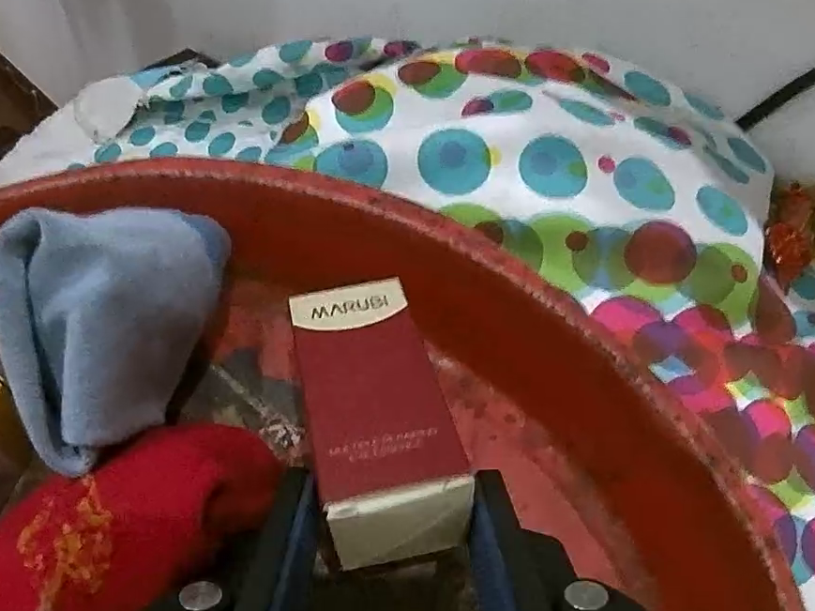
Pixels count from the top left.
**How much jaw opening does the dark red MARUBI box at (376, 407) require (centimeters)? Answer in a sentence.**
The dark red MARUBI box at (376, 407) has a width of 3.0 cm.

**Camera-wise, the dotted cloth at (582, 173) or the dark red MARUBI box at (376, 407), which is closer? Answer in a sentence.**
Of the dotted cloth at (582, 173) and the dark red MARUBI box at (376, 407), nearest the camera position is the dark red MARUBI box.

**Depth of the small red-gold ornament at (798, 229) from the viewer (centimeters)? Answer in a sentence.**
From where the picture was taken, the small red-gold ornament at (798, 229) is about 20.3 cm away.

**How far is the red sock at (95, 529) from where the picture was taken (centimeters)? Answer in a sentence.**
The camera is separated from the red sock at (95, 529) by 8.7 cm.

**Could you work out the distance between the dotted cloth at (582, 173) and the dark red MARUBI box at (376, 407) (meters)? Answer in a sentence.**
In the real scene, the dotted cloth at (582, 173) and the dark red MARUBI box at (376, 407) are separated by 0.123 m, point to point.

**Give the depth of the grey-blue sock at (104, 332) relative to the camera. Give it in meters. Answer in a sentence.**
Relative to the camera, the grey-blue sock at (104, 332) sits at a depth of 0.103 m.

